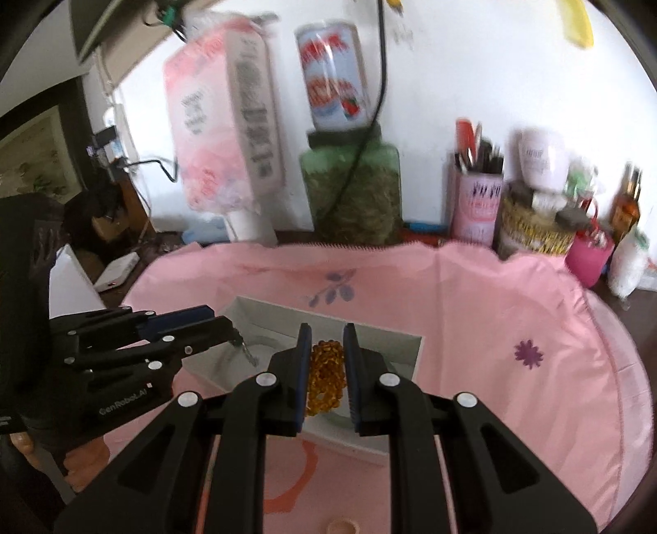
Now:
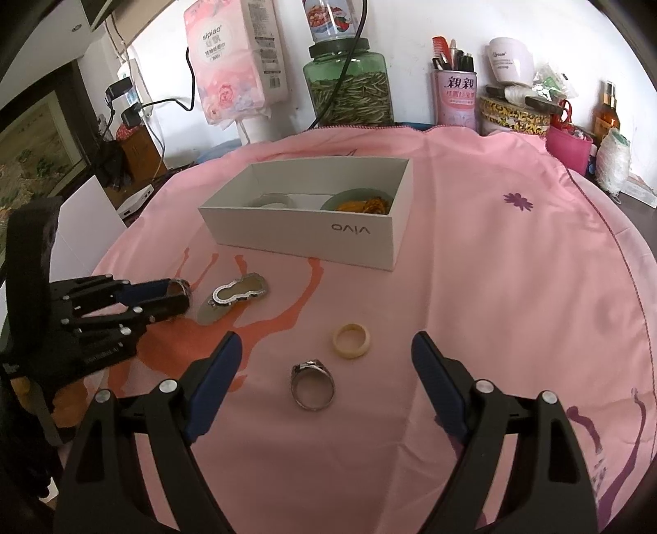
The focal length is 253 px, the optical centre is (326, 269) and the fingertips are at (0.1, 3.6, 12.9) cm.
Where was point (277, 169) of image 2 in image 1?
[265, 312]
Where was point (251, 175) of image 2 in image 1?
[237, 307]
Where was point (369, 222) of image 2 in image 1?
[367, 441]
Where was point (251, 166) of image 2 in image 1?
[237, 299]
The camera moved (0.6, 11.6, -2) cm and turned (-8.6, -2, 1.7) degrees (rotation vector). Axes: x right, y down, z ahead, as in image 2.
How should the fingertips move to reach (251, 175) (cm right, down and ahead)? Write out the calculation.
Same point in image 1: (237, 307)
Lens distortion: too large to triangulate
Estimated depth ≈ 27.4 cm
Right of the camera ≈ -8.8 cm
Down from the camera ≈ -11.0 cm
Offset = (right, down, depth) - fingertips = (-8.8, -11.0, 27.4) - (0.1, 3.6, 12.9) = (-8.9, -14.6, 14.5) cm
Between the fingers? no
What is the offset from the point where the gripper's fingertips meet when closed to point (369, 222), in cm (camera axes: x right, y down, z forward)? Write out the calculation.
Same point in image 1: (367, 441)
Lens distortion: too large to triangulate
Estimated depth ≈ 15.2 cm
Right of the camera = (x - centre x) × depth / focal length = (369 - 326) × 15.2 / 253 = 2.6 cm
Down from the camera = (y - centre y) × depth / focal length = (222 - 269) × 15.2 / 253 = -2.8 cm
Offset = (right, down, depth) - fingertips = (2.6, -2.8, 15.2) - (0.1, 3.6, 12.9) = (2.5, -6.4, 2.3) cm
Between the fingers? no
